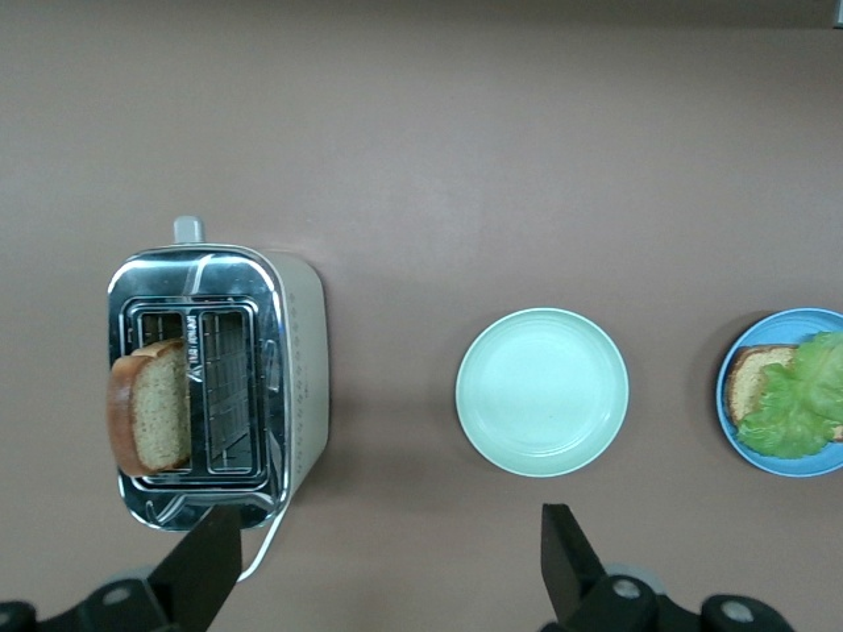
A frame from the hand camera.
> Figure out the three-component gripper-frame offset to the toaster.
Go 14.0 centimetres left, 5.1 centimetres up and 26.1 centimetres forward.
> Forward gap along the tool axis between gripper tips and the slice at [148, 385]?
23.5 centimetres in the pointing direction.
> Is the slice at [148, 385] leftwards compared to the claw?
Yes
